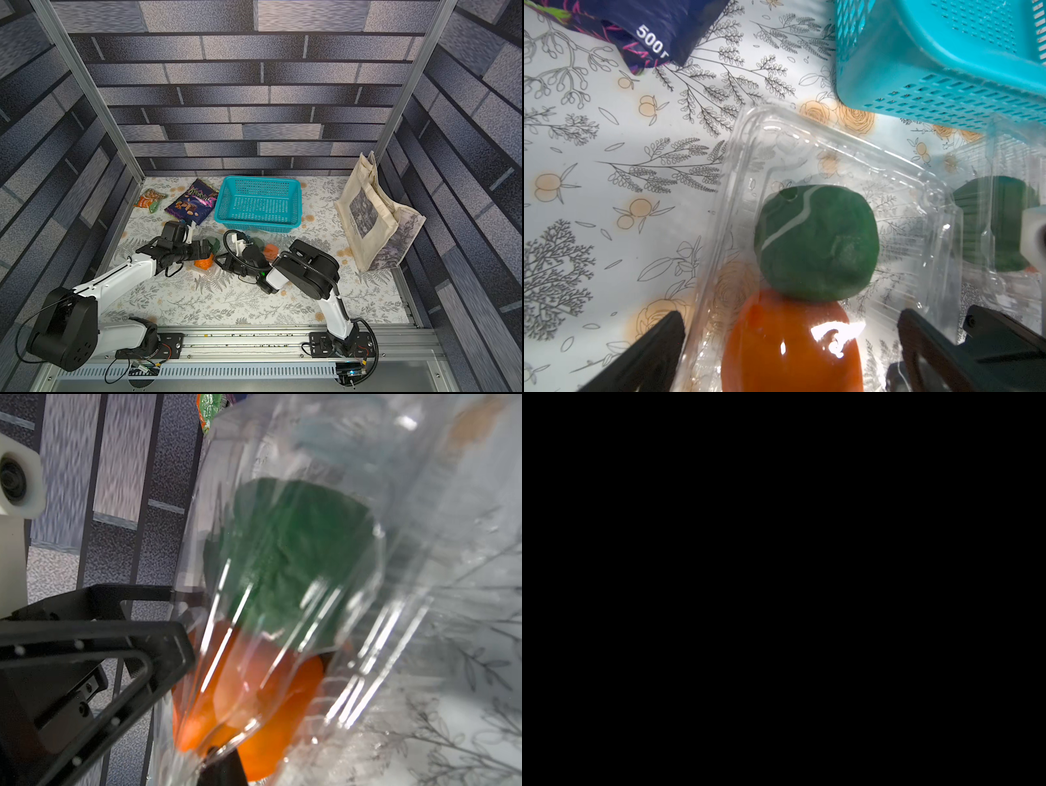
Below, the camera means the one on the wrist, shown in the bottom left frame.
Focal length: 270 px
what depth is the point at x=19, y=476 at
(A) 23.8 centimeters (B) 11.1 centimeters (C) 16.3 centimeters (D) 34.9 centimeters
B
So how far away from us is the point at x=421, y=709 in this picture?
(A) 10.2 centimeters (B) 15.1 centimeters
A
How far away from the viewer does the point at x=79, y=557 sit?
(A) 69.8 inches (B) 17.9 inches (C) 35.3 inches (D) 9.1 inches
B
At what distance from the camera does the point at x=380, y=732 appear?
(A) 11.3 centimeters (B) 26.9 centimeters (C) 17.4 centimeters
A
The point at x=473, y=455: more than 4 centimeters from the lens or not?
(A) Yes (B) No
A
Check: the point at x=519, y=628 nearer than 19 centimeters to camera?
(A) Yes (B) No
A
